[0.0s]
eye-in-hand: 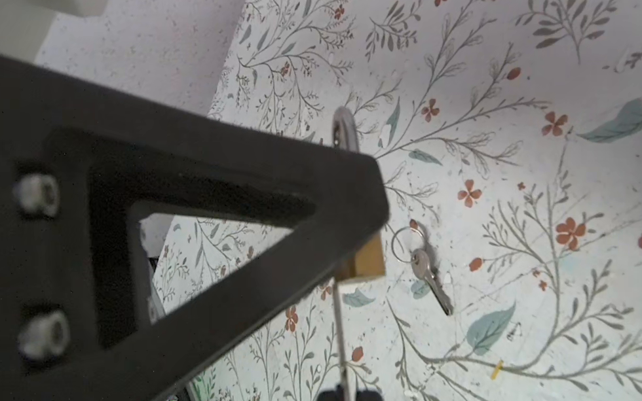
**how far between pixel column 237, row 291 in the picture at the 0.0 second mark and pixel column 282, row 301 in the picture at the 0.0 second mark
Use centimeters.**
0.9

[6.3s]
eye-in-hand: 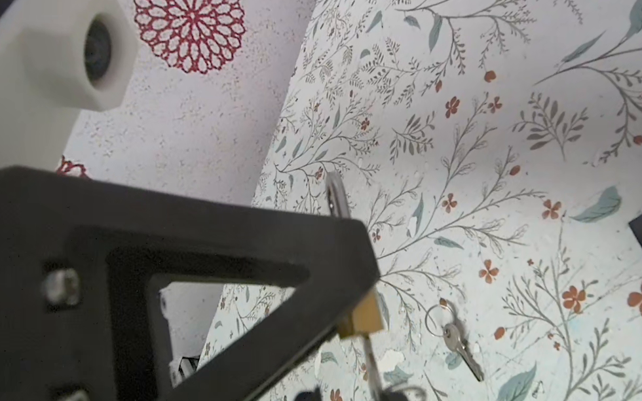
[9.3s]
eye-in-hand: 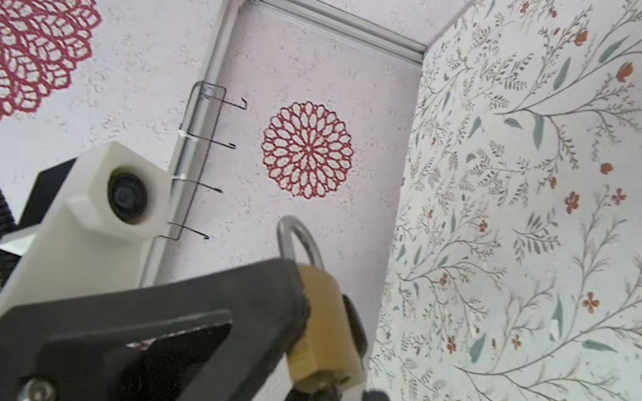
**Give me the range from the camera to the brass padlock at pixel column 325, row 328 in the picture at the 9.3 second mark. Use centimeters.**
10.2

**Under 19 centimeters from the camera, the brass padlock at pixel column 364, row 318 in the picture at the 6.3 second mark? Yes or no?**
yes

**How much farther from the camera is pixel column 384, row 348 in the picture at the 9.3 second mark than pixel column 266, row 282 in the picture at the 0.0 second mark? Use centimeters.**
57.7

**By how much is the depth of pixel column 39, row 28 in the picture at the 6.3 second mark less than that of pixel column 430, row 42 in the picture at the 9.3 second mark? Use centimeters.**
70.4

